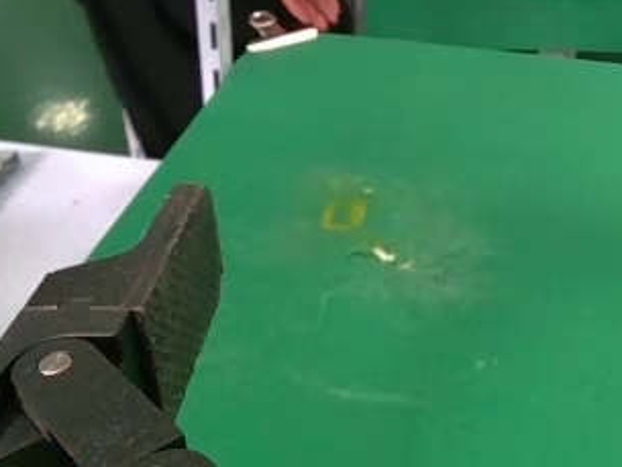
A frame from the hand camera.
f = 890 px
foreground pick, the point at (368, 300) vs the point at (276, 119) ... the point at (368, 300)
the point at (276, 145) depth (from camera) ... 75.8 cm
camera range to the point at (433, 186) ... 70.5 cm
viewer distance to the point at (533, 374) ... 54.3 cm
Distance (the point at (276, 145), the point at (496, 304)) ... 25.6 cm
